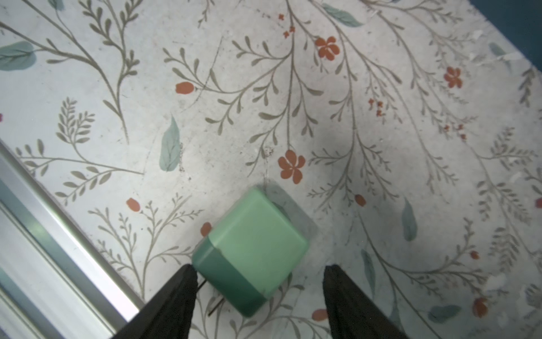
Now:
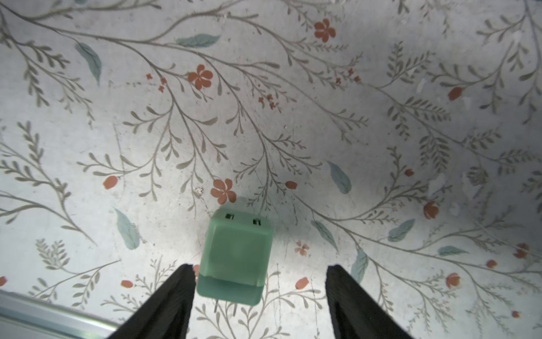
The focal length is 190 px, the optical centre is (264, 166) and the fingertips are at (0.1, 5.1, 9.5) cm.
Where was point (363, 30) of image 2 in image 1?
[486, 98]
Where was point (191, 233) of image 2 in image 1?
[235, 190]
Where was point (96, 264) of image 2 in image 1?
[114, 163]
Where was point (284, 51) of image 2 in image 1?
[412, 73]
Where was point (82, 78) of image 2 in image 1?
out of view
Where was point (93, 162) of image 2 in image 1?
[179, 58]
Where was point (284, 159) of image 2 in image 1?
[366, 170]
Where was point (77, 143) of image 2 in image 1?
[175, 31]
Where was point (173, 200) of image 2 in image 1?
[236, 145]
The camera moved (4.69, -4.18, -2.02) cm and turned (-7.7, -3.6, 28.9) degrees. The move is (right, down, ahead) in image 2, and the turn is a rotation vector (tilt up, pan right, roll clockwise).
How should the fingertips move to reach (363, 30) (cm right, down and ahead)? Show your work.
Same point in image 1: (486, 98)
Lens distortion: small
Corrected for the turn = (486, 98) rotated by (7.7, 3.6, -28.9) degrees = (462, -63)
Shift in x = 462 - 363 = 99 px
Pixels from centre = 462 - 264 = 198 px
Depth = (focal length * move right - pixels from centre * move ahead) / shift = (190 * 4.69 - 198 * (-2.02)) / 99 = (891.1 - (-399.96)) / 99 = 1291.06 / 99 = 13.0 cm
Right of the camera ≈ 6.9 cm
Down from the camera ≈ -8.7 cm
From the fingertips = (right, down, depth) - fingertips = (6.9, -8.7, 13.0) - (0.1, 5.1, 9.5) = (6.8, -13.8, 3.5) cm
Between the fingers? no
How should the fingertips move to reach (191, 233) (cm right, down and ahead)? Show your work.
Same point in image 1: (235, 190)
Lens distortion: small
Corrected for the turn = (235, 190) rotated by (7.7, 3.6, -28.9) degrees = (256, 173)
Shift in x = 256 - 191 = 65 px
Pixels from centre = 256 - 264 = -8 px
Depth = (focal length * move right - pixels from centre * move ahead) / shift = (190 * 4.69 - (-8) * (-2.02)) / 65 = (891.1 - 16.16) / 65 = 874.94 / 65 = 13.5 cm
Right of the camera ≈ -5.1 cm
Down from the camera ≈ 4.4 cm
From the fingertips = (right, down, depth) - fingertips = (-5.1, 4.4, 13.5) - (0.1, 5.1, 9.5) = (-5.2, -0.7, 4.0) cm
Between the fingers? no
